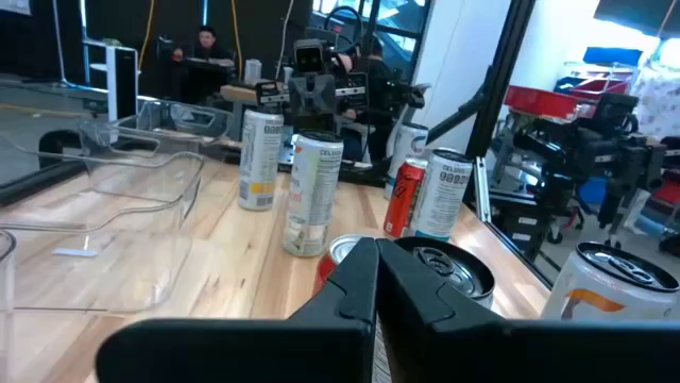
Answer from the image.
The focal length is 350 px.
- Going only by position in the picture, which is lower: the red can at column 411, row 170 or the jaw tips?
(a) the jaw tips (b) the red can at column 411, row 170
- (a) the jaw tips
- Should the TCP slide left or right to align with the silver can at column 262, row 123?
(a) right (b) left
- (b) left
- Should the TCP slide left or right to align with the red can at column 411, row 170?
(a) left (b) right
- (b) right
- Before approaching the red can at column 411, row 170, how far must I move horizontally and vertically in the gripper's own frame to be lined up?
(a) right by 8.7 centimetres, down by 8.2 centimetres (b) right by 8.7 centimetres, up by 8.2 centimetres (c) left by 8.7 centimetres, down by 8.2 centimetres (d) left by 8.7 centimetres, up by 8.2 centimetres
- (a) right by 8.7 centimetres, down by 8.2 centimetres
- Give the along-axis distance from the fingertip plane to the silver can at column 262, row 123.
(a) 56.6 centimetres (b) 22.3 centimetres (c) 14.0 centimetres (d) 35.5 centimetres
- (d) 35.5 centimetres
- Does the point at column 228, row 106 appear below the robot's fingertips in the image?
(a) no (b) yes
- (a) no
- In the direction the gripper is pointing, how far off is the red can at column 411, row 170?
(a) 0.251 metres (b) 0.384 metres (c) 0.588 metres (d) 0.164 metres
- (b) 0.384 metres
